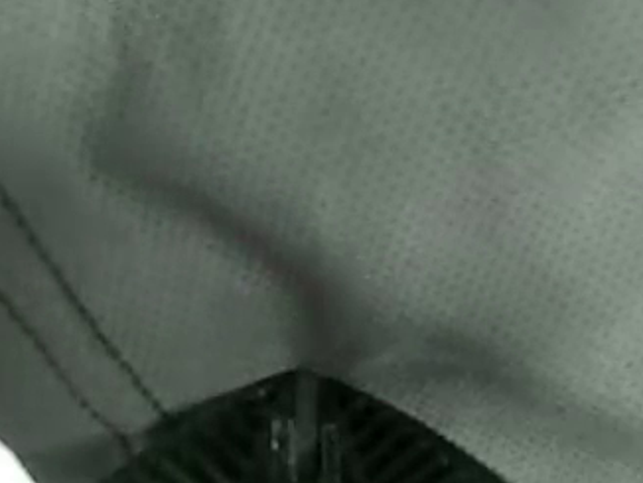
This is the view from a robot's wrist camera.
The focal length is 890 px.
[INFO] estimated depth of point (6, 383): 12 centimeters.
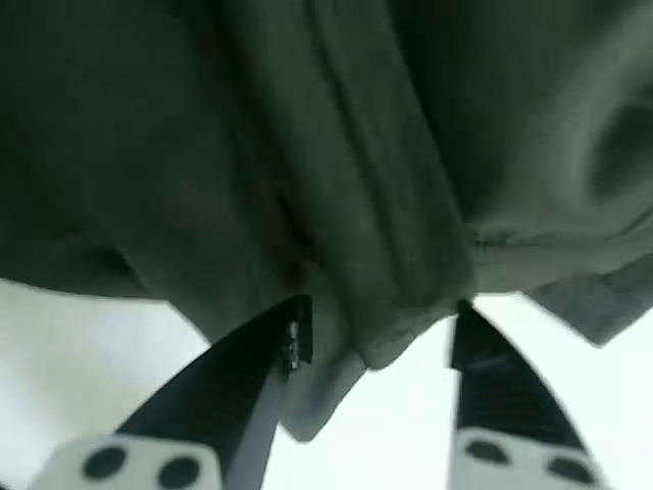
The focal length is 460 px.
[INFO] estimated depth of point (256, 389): 9 centimeters.
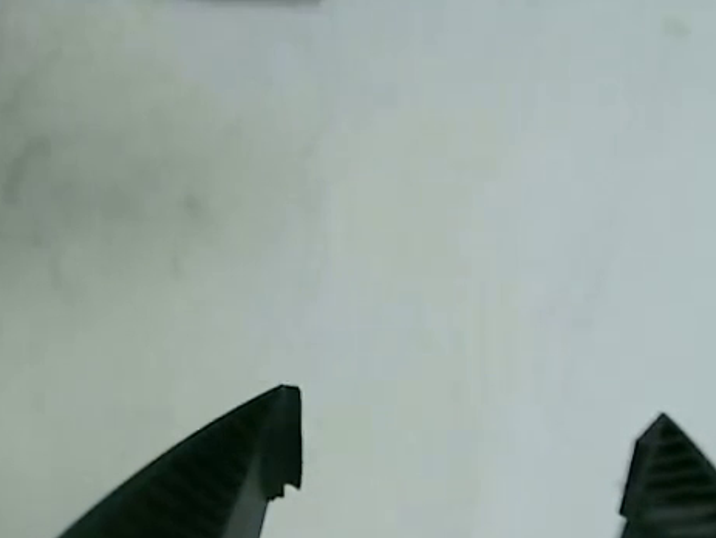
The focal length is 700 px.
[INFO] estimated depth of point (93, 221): 23 centimeters.
